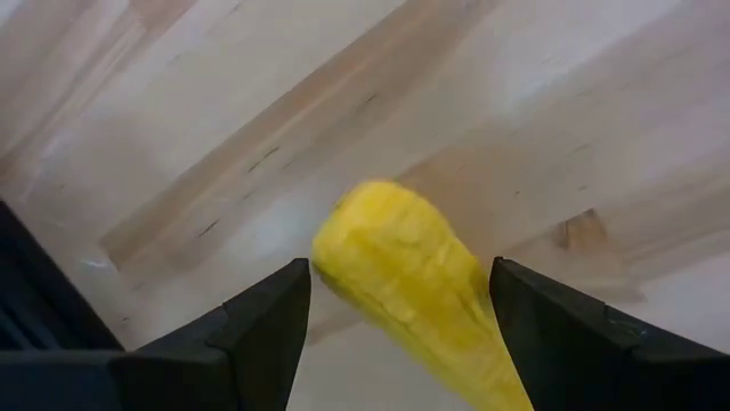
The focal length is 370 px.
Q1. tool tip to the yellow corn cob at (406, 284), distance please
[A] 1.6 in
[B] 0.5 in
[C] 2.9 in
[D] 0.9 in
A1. [B]

